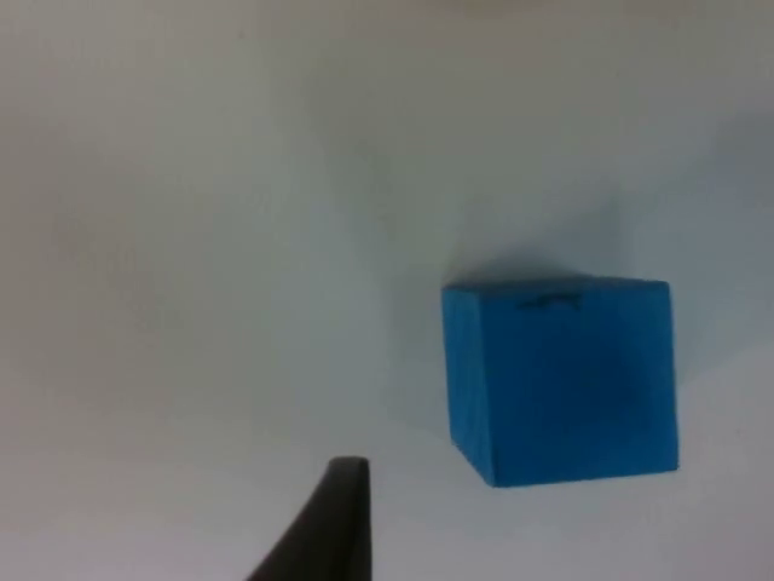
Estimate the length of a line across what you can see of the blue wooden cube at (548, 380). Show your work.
Real span ≈ 6.6 cm
Edges: (447, 387), (674, 372)
Apparent span = √((674 - 447)² + (387 - 372)²) = 227 px
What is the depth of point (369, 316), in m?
0.228
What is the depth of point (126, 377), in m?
0.220
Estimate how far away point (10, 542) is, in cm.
21.8
